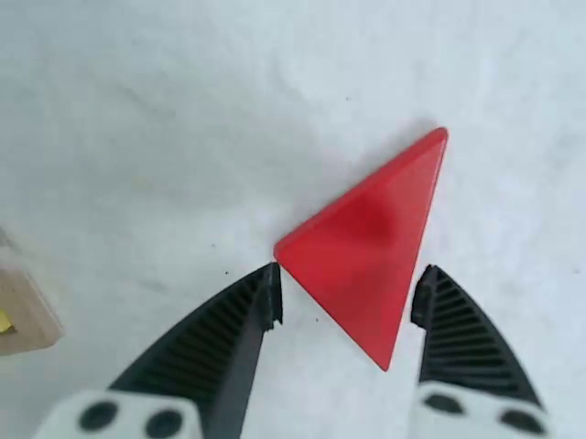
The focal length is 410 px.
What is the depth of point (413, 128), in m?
0.128
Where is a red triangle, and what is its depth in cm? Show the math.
Location: (351, 255)
Edge pixels: (306, 221), (418, 250)
Size in pixels = sqrt((418 - 306)**2 + (250 - 221)**2) = 116 px
Physical size ~ 4.0 cm
Depth = focal length * physical size / size in pixels = 410 * 4.0 / 116 = 14.1 cm
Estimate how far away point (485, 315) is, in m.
0.103
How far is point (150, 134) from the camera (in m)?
0.134
